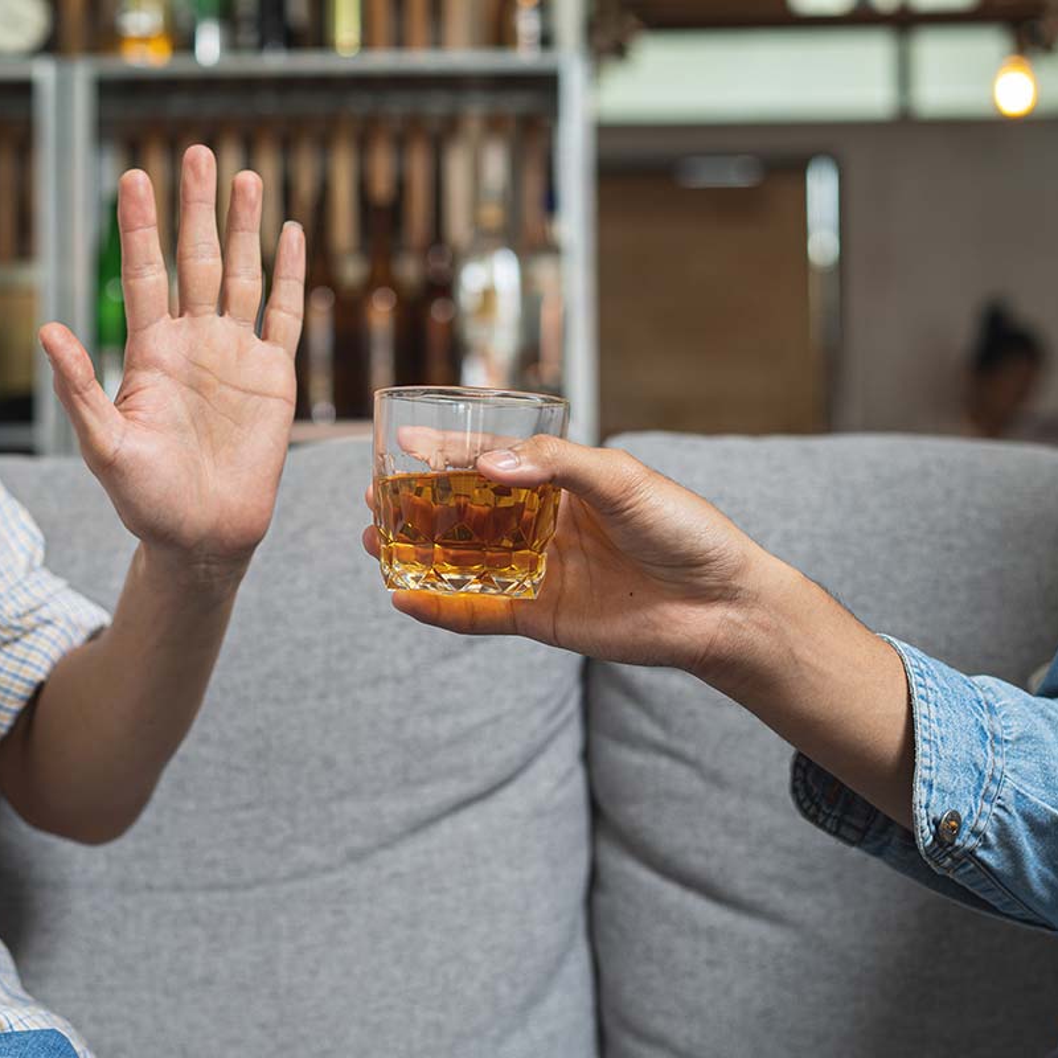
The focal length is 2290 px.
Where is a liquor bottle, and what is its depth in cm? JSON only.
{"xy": [348, 271], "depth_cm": 231.0}
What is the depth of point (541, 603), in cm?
109.9
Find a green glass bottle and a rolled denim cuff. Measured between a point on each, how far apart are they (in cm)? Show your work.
Green glass bottle: at (110, 307), depth ≈ 226.0 cm
Rolled denim cuff: at (934, 792), depth ≈ 108.7 cm
Difference across the image ≈ 65.8 cm
Depth difference = 226.0 - 108.7 = 117.3 cm
Total distance = sqrt(difference across the image^2 + depth difference^2) = sqrt(65.8^2 + 117.3^2) = 134.5 cm
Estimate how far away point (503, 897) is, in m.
1.326
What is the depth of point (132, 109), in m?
2.280
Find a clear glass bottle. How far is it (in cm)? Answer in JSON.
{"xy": [489, 281], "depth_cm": 224.3}
